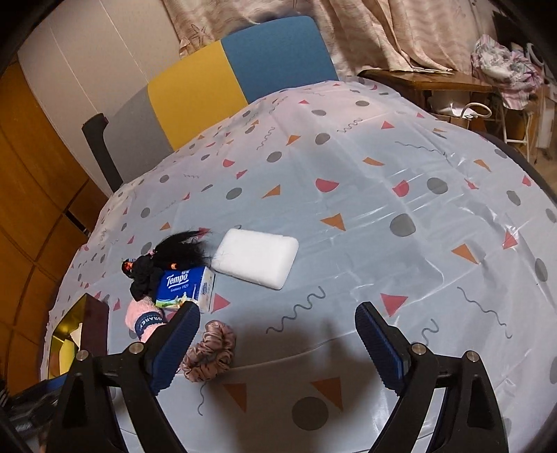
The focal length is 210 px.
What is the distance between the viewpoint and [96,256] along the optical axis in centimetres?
46.5

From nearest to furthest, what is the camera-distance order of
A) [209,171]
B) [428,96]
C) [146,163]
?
[209,171] < [428,96] < [146,163]

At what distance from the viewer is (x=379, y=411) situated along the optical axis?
0.378 ft

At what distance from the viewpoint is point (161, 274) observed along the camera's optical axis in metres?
0.250

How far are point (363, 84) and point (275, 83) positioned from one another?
1.076ft

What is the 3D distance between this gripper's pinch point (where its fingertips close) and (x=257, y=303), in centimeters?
9.6

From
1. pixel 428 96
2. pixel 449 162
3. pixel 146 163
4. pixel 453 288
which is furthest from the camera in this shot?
pixel 146 163

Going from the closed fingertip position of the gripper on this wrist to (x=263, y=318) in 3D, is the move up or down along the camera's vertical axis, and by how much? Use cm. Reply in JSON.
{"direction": "down", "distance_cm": 3.9}

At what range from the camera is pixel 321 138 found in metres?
0.323

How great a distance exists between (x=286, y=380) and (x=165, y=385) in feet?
0.422

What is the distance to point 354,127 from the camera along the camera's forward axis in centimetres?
32.7

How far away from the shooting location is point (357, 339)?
161 mm

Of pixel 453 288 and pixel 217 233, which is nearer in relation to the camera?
pixel 453 288

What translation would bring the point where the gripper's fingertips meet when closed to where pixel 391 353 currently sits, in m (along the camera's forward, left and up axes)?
(-0.061, -0.044, -0.007)

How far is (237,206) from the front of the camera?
0.329 m

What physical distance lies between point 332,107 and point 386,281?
380 millimetres

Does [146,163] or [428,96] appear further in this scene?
[146,163]

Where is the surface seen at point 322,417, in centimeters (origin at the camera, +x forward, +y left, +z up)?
(12.9, -3.7, -14.1)

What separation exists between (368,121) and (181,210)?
15.79 inches

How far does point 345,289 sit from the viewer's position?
0.194 meters

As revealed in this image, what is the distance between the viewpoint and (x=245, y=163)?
40.3cm

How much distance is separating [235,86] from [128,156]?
2.022ft

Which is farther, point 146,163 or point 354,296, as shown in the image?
point 146,163

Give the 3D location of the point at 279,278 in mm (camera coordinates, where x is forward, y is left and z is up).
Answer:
(212, -2, -35)

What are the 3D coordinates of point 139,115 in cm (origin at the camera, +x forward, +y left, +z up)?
(68.7, 62.3, 57.9)

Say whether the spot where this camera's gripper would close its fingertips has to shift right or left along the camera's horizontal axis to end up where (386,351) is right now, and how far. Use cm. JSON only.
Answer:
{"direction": "right", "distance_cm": 4.4}

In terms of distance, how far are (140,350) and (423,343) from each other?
0.640 ft
